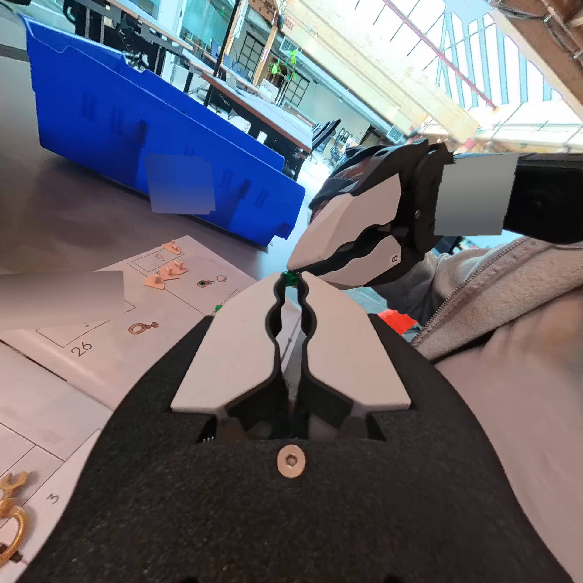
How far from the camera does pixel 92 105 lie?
0.24m

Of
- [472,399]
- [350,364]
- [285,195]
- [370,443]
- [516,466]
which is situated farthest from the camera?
[285,195]

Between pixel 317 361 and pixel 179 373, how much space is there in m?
0.04

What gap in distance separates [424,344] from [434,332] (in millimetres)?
19

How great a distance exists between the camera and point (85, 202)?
9.70 inches

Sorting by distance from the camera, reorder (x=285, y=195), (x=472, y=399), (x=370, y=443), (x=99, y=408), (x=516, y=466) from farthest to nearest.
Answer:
1. (x=285, y=195)
2. (x=472, y=399)
3. (x=516, y=466)
4. (x=99, y=408)
5. (x=370, y=443)

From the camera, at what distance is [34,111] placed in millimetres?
319

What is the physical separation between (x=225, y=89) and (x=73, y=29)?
348.6 centimetres

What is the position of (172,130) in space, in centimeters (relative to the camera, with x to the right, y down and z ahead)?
(-12.5, -16.9, 25.7)

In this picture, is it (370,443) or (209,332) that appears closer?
(370,443)

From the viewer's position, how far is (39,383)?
0.13 m

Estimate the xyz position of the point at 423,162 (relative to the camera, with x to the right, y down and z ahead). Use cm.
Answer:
(8.6, -8.4, 15.9)

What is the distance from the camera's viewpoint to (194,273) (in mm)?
255

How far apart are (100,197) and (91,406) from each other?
233mm

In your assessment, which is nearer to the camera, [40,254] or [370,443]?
[370,443]

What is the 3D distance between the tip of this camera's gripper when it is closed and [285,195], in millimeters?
200

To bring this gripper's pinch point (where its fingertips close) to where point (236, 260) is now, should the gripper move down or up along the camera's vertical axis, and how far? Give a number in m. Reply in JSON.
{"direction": "up", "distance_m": 0.032}

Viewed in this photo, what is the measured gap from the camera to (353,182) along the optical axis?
151mm

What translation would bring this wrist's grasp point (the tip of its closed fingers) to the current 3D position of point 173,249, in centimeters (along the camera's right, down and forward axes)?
(-12.8, -3.7, 12.0)

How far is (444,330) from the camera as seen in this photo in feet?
0.90

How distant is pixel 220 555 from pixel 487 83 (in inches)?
293.43

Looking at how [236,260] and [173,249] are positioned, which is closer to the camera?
[173,249]

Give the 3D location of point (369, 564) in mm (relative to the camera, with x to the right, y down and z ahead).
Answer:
(12, 42, 38)

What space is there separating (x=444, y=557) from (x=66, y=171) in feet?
1.29

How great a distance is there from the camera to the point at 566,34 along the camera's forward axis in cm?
292.0

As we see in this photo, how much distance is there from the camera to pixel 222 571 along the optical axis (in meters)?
0.04

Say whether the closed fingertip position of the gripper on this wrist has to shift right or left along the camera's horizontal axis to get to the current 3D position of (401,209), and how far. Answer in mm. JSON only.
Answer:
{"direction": "right", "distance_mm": 79}
